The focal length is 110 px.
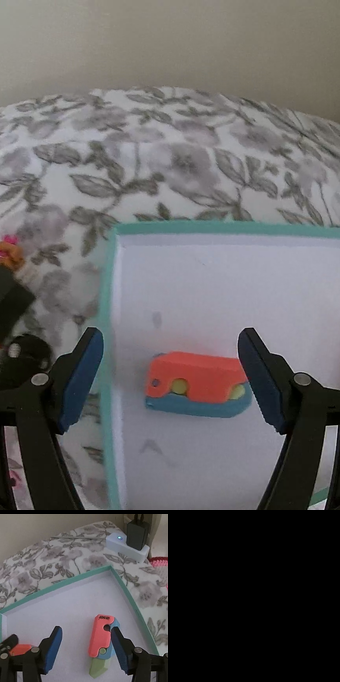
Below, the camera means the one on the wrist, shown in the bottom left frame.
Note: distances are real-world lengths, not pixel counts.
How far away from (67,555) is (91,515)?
257 millimetres

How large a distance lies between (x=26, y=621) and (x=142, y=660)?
0.779 ft

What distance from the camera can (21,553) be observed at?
383 mm

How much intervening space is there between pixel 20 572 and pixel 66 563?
166mm

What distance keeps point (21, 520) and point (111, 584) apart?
1.437 ft

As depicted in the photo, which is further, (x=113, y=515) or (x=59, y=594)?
(x=113, y=515)

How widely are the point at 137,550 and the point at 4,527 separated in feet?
1.675

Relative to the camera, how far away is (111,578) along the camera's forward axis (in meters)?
0.230

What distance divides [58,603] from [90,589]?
72mm

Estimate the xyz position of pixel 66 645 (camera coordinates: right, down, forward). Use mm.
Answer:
(-32, 84, 185)

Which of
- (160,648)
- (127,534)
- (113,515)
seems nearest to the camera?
(160,648)

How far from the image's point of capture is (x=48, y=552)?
1.090ft

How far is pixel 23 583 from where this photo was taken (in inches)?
11.31

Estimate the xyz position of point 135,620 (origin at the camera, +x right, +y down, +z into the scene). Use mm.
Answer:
(91, 40, 179)

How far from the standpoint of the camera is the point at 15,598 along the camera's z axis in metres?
0.267

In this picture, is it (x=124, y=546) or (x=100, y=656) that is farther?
(x=124, y=546)

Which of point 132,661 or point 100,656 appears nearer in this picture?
point 132,661

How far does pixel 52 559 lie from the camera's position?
30.8cm

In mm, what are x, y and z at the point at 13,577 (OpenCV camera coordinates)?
(-223, -65, 296)

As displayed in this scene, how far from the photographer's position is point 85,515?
377mm

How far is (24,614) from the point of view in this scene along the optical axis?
9.17 inches

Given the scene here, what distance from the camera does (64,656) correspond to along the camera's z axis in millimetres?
175

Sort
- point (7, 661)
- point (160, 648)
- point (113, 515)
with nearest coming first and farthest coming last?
point (7, 661) < point (160, 648) < point (113, 515)
